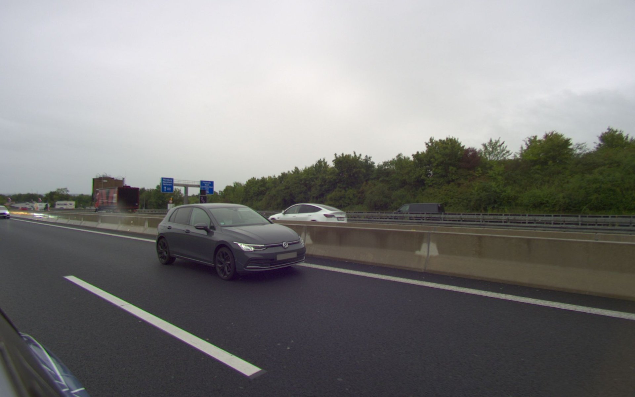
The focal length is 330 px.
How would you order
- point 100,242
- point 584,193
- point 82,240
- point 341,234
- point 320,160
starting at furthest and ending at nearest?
point 320,160, point 584,193, point 82,240, point 100,242, point 341,234

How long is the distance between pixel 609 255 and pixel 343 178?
60.3 meters

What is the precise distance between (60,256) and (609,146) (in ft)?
187

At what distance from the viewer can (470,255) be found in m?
6.27

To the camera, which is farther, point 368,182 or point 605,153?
point 368,182

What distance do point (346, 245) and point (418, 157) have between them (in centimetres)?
4948

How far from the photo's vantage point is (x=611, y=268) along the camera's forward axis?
5001 millimetres

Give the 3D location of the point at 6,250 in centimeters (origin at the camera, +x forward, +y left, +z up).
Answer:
(1117, 1038, -175)

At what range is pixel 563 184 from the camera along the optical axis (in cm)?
3839

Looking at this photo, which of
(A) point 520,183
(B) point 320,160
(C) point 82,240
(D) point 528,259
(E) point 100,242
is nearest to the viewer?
(D) point 528,259

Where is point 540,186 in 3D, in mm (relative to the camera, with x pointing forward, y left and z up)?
(39879, -27564, 1301)

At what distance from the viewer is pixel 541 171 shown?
43023 millimetres

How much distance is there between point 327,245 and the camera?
8.58m

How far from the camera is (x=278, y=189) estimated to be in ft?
262

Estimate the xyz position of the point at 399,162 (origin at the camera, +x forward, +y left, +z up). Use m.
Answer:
(58.16, -15.26, 6.01)

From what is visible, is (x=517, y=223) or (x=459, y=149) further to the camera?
(x=459, y=149)

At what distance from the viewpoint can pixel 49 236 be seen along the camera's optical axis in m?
16.3

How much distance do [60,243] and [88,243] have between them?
1.26 metres

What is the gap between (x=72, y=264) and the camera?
27.3 ft

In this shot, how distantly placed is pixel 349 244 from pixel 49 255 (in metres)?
9.02

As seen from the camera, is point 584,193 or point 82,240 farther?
point 584,193

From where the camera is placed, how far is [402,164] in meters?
57.2

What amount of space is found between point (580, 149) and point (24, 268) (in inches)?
2093
